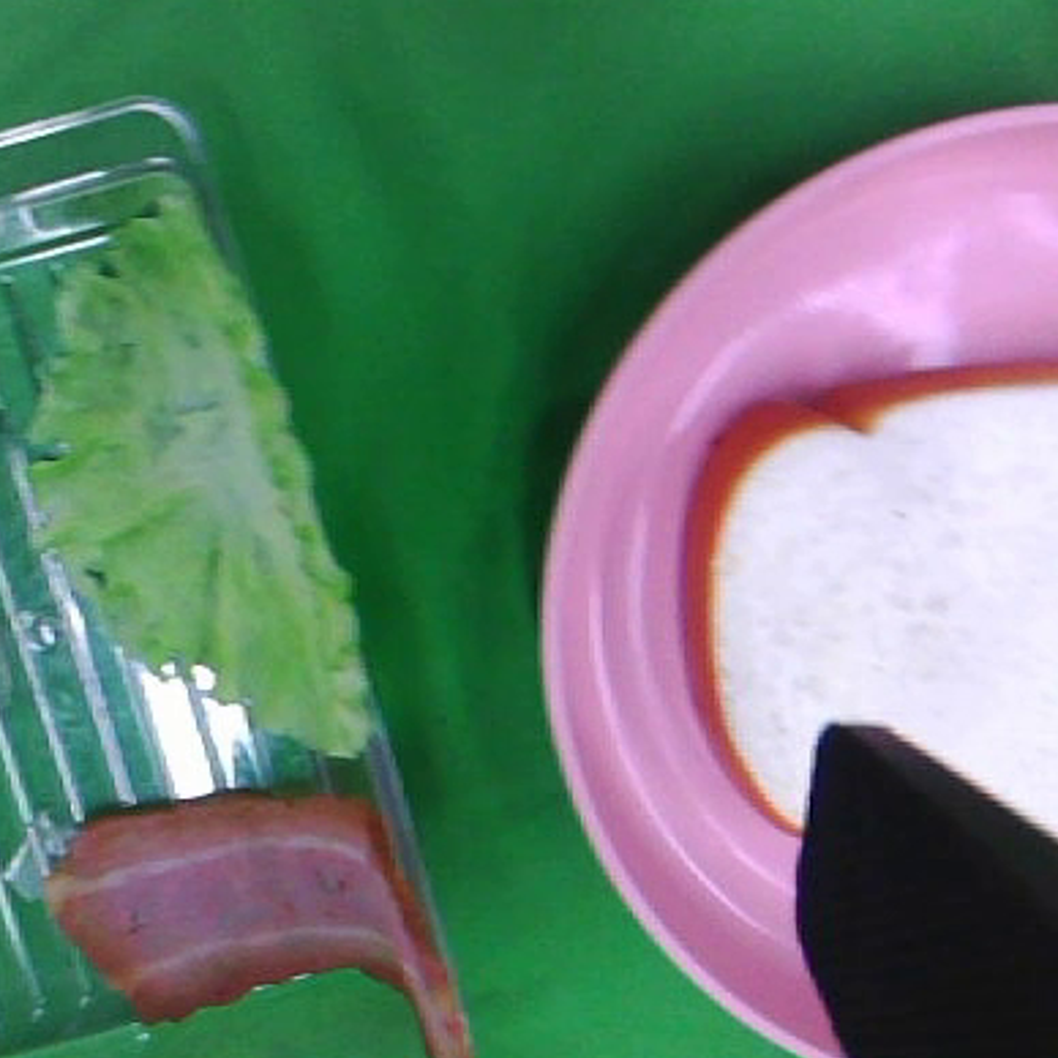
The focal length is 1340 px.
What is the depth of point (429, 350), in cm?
29.6
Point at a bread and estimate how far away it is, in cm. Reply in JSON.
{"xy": [974, 560], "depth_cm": 27.8}
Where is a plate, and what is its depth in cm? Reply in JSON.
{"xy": [1043, 230], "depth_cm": 28.7}
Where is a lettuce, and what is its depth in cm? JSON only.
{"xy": [175, 475], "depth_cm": 29.4}
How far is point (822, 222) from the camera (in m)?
0.274
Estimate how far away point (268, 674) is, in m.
0.288
